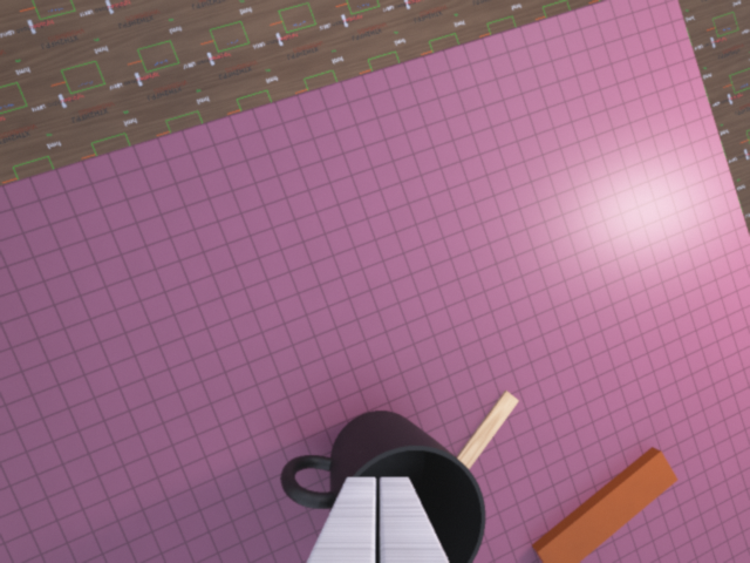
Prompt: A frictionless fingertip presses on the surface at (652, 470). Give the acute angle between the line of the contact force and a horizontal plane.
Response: 90°

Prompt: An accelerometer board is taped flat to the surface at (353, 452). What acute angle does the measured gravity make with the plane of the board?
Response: 4°

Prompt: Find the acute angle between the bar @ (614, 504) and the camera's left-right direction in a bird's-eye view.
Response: 33°

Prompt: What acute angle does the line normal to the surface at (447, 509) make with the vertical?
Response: 85°

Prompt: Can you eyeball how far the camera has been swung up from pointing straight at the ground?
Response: 11°

